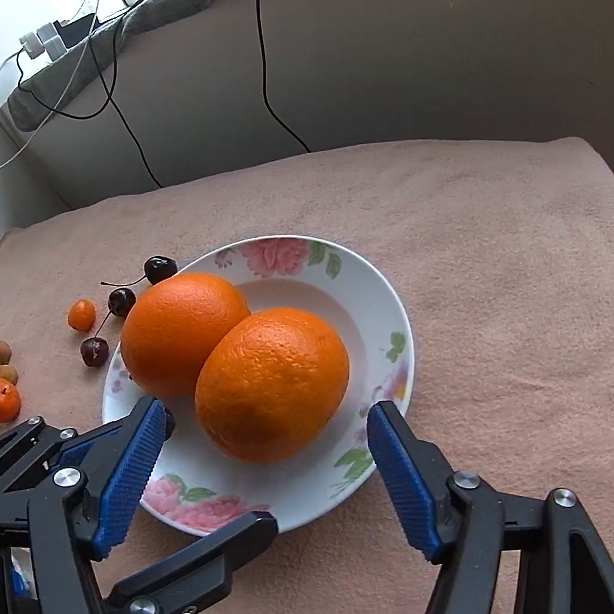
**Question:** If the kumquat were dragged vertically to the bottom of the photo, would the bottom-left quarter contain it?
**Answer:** yes

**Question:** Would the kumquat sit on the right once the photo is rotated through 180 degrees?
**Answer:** yes

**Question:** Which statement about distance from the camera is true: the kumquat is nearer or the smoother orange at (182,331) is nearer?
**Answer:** the smoother orange is nearer

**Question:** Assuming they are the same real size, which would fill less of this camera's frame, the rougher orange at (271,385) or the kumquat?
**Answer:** the kumquat

